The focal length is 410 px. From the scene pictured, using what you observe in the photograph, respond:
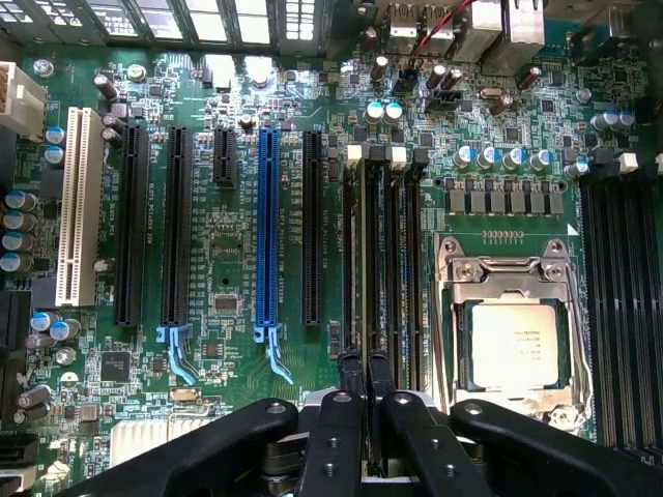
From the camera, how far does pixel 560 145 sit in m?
0.212

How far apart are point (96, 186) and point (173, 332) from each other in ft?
0.245

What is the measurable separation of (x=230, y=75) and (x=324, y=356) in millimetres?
144

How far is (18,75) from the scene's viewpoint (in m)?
0.168

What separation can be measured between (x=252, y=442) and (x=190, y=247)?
0.379 feet

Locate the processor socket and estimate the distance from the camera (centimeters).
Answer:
[515, 342], 19.2 centimeters

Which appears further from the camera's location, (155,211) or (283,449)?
(155,211)

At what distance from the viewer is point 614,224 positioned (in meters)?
0.208

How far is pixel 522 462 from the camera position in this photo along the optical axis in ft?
0.301

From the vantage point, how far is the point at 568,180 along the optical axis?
210 mm

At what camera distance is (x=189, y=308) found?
18.6cm

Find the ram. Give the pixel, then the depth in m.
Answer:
(365,269), 0.190 m

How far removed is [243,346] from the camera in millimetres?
187

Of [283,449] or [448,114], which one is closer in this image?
[283,449]

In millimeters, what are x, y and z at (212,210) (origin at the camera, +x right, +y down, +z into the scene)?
(-55, -20, 192)

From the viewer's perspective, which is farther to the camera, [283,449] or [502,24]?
[502,24]

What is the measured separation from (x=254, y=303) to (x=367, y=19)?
0.148 meters

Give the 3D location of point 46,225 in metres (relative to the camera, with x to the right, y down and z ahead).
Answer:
(-0.129, -0.013, 0.182)

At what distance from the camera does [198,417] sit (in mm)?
181
